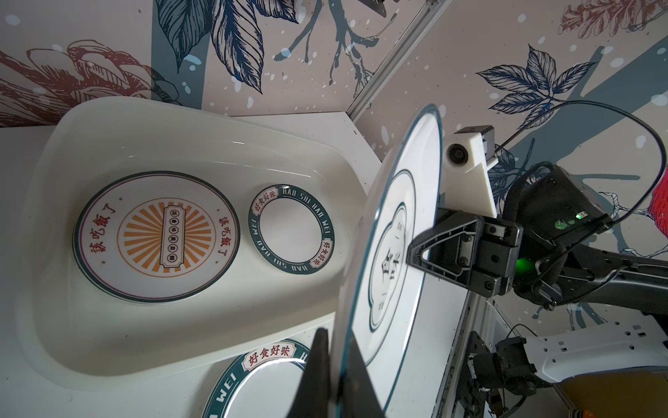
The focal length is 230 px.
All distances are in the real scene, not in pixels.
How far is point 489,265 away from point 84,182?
1.555ft

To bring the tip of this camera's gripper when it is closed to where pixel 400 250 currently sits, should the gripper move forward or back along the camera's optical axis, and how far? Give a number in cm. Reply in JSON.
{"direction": "forward", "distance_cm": 7.1}

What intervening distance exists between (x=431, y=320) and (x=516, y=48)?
659mm

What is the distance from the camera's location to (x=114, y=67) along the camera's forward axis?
341 mm

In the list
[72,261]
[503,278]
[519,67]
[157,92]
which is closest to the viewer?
[503,278]

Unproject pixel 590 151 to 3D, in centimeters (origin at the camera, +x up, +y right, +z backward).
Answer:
(11.5, 60.6, -55.0)

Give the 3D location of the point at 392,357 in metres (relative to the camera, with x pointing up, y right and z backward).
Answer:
(-0.105, 0.044, -0.172)

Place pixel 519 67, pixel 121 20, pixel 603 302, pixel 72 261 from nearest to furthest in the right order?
1. pixel 72 261
2. pixel 603 302
3. pixel 121 20
4. pixel 519 67

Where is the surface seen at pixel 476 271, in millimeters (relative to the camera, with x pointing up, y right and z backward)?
(-59, 136, -223)

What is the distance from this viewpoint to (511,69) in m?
0.594

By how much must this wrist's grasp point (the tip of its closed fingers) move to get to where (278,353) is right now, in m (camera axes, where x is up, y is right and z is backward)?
(-0.149, -0.077, -0.243)

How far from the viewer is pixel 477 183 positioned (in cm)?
23.0

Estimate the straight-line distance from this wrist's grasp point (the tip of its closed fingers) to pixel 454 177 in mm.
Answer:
207

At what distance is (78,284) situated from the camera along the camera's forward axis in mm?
261

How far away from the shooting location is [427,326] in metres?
0.557

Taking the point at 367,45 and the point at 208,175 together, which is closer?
the point at 208,175

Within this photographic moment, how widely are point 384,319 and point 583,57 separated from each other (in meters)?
0.728

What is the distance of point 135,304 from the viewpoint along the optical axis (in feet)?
0.924

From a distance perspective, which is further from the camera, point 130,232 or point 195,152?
point 195,152

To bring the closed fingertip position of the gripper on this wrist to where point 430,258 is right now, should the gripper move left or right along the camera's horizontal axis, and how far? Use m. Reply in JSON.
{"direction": "right", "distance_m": 0.096}

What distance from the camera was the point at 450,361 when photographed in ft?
1.802

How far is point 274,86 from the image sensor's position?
57.4 centimetres

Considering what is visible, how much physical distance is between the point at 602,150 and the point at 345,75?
2.147ft

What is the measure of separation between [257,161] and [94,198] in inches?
9.80

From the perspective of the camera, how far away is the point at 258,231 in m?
0.415

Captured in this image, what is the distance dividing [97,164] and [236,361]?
30.7 centimetres

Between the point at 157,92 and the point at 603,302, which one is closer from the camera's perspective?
the point at 603,302
